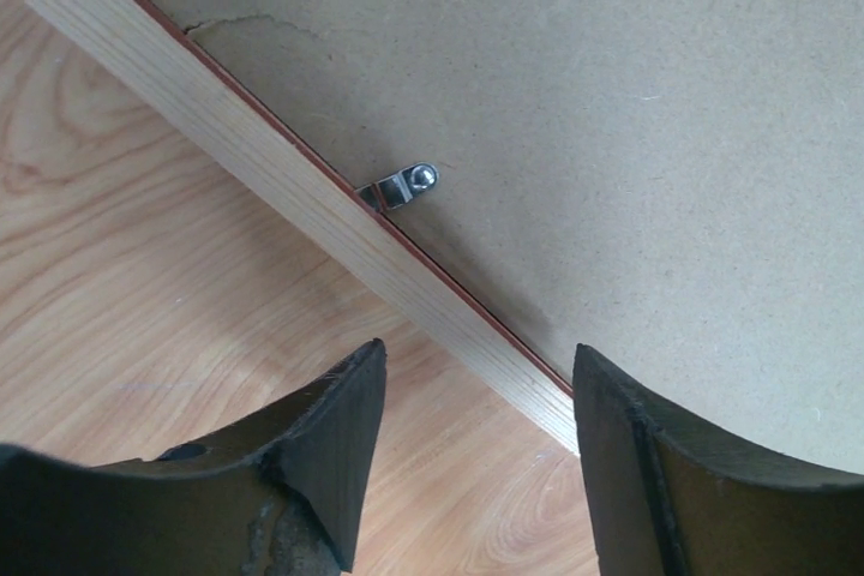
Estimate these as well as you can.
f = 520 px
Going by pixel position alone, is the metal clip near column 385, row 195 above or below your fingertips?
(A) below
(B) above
(B) above
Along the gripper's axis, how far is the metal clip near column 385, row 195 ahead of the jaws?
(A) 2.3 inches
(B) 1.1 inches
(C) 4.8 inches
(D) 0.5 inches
(B) 1.1 inches
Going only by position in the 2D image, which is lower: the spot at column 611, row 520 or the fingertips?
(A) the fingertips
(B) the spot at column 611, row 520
(B) the spot at column 611, row 520
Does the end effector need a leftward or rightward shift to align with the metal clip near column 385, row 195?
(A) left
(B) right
(A) left
